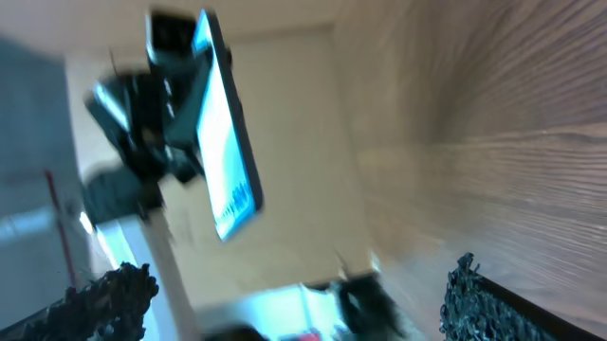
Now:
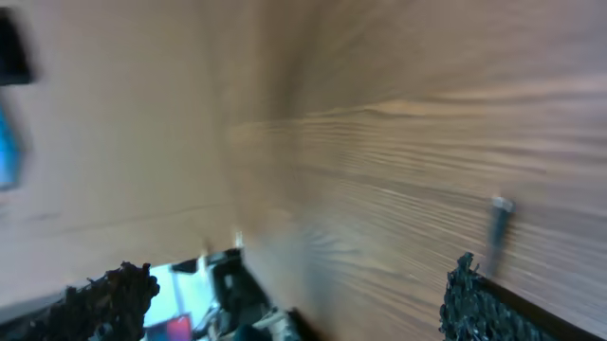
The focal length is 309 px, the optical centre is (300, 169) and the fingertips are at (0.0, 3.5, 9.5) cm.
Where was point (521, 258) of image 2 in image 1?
out of view
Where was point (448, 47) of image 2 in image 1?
out of view
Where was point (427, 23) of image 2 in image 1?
out of view
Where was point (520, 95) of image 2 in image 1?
out of view
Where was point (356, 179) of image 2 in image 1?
[544, 210]
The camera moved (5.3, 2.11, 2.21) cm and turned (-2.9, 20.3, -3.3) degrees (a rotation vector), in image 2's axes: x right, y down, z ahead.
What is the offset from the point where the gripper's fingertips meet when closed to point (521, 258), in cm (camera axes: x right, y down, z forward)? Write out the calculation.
Match in image 1: out of view, so can't triangulate
Estimated depth: about 18.8 cm
Right of the camera: about 13.6 cm
Down from the camera: about 5.5 cm
Offset = (right, down, depth) - fingertips = (13.6, 5.5, 18.8) - (0.0, 3.5, 9.5) = (13.6, 2.0, 9.3) cm
If I closed now, would that point be between the fingertips? no
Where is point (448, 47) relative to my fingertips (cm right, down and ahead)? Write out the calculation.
Match in image 1: out of view, so can't triangulate
Estimated depth: about 20.6 cm
Right of the camera = (x - centre x) * depth / focal length = (448 - 300) * 20.6 / 309 = 9.9 cm
Down from the camera = (y - centre y) * depth / focal length = (47 - 169) * 20.6 / 309 = -8.1 cm
Offset = (right, down, depth) - fingertips = (9.9, -8.1, 20.6) - (0.0, 3.5, 9.5) = (9.9, -11.6, 11.1) cm
If I closed now, would that point be between the fingertips? no
